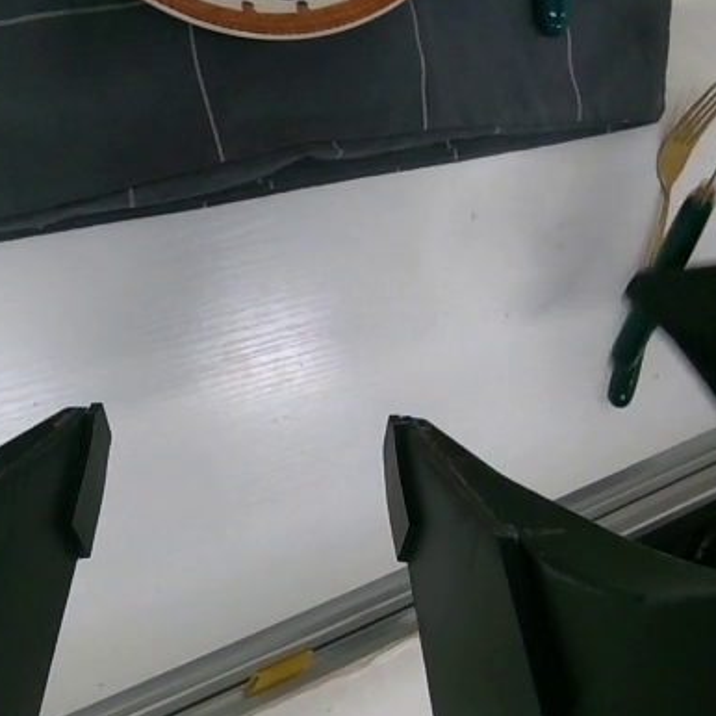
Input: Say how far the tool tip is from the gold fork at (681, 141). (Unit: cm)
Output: 37.5
